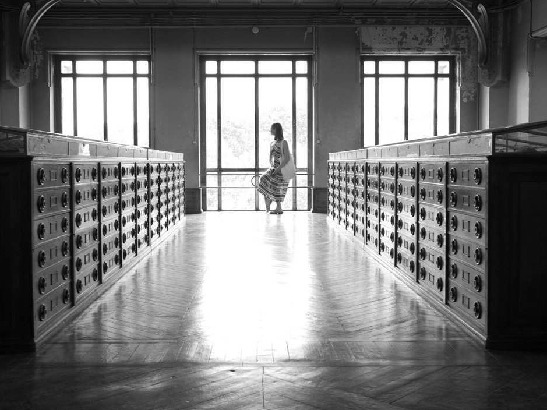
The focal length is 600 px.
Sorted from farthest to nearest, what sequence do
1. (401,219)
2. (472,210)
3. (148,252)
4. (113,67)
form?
(113,67)
(148,252)
(401,219)
(472,210)

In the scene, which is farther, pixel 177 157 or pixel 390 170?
pixel 177 157

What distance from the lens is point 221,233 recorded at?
31.9 feet

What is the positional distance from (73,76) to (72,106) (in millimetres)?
738

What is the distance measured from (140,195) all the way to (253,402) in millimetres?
5027

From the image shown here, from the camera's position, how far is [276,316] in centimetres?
444

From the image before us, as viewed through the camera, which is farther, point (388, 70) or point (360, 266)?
point (388, 70)

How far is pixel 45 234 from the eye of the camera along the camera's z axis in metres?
3.83

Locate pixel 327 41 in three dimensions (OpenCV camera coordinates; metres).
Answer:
(1.26, -3.86, 14.07)

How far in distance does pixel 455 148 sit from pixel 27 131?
2850 mm

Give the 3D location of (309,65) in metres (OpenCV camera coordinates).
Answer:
(0.86, -3.39, 14.51)

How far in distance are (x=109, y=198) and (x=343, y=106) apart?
9.43 metres

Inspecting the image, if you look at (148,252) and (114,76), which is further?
(114,76)

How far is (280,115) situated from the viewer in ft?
48.2

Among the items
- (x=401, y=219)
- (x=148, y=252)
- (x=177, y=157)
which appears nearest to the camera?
(x=401, y=219)

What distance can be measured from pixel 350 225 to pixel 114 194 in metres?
4.31

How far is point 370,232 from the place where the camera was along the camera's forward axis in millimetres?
7523

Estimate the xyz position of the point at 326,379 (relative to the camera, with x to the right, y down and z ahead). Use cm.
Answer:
(27, 89, 308)

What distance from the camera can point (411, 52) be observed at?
14217 millimetres

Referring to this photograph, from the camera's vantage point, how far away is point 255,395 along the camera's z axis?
2.85m

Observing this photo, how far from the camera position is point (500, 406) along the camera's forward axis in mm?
2716

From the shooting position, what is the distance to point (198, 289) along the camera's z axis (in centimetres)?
542

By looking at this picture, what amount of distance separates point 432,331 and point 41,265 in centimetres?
258
